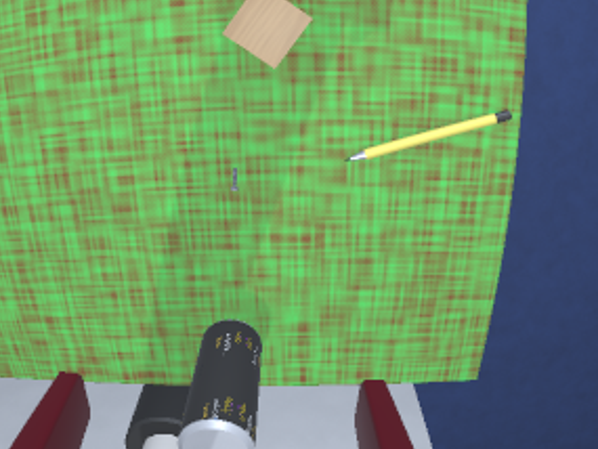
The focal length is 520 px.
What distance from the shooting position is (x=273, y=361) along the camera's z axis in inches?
17.88

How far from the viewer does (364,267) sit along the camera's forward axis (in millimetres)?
422

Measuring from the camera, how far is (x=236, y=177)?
0.388m

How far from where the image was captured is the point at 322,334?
1.459 ft

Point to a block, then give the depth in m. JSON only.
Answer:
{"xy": [267, 26], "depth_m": 0.314}

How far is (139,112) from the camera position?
0.371m

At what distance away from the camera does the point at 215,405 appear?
32.8 centimetres

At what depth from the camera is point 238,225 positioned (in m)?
0.406

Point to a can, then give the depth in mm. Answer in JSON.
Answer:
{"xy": [223, 399], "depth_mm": 335}

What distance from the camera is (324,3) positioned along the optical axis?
34.7 centimetres

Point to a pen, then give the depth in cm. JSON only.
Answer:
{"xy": [433, 135], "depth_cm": 37.5}

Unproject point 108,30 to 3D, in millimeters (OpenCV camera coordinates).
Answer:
(-136, -146, 347)
